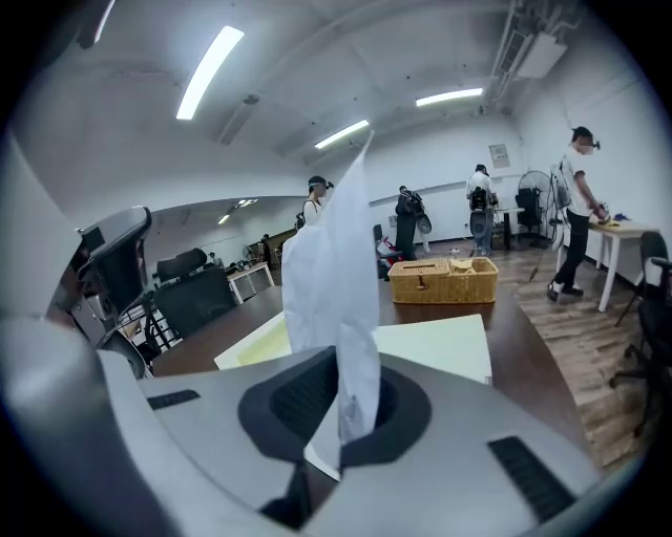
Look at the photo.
- Pick the farther one: point column 396, row 278 or the point near column 441, row 347. Answer in a sentence.
- Looking at point column 396, row 278 and the point near column 441, row 347, the one further back is point column 396, row 278.
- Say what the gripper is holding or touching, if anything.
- A thin, white, tissue-like sheet
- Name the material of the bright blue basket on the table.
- The basket is tan rather than bright blue, and it looks like woven wicker.
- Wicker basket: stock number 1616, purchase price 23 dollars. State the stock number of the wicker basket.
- 1616
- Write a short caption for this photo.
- Gripper at a table in a busy workroom
- Work out how far point column 256, row 160 is from point column 396, row 278. Answer in a sentence.
- Between point column 256, row 160 and point column 396, row 278, the distance is 4.05 meters.
- I'm trying to tell which is farther from the camera, point column 258, row 142 or point column 422, row 342. Answer in a sentence.
- In terms of distance to the camera, between point column 258, row 142 and point column 422, row 342 the larger belongs to point column 258, row 142.
- From the point near column 441, row 347, how far is point column 422, row 342? Answer in a sentence.
- From the point near column 441, row 347 to point column 422, row 342 it is 0.04 meters.
